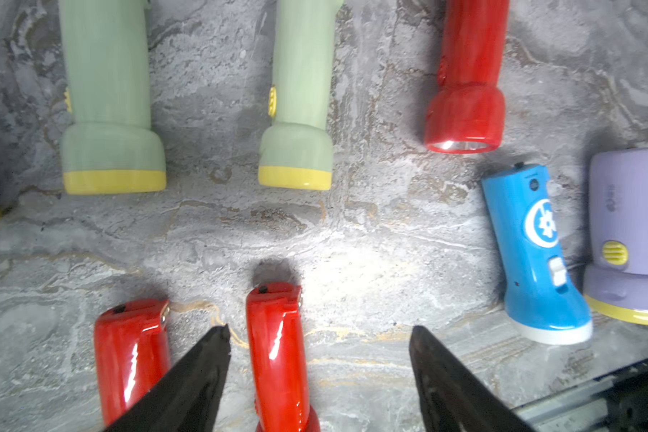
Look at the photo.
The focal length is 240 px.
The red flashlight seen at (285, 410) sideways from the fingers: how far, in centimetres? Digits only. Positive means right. -2.2
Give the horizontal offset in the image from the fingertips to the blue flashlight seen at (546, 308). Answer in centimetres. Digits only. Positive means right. +15.7
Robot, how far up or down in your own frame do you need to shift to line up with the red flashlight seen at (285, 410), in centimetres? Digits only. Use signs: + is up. -9.0
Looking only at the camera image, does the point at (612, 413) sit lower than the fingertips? yes
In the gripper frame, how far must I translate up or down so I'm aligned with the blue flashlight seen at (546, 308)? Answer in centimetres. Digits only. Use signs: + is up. -4.8
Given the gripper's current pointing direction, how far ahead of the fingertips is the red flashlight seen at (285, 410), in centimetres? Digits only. 1.9
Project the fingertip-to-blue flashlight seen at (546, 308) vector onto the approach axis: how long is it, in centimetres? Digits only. 5.6
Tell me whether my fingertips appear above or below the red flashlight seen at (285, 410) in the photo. above
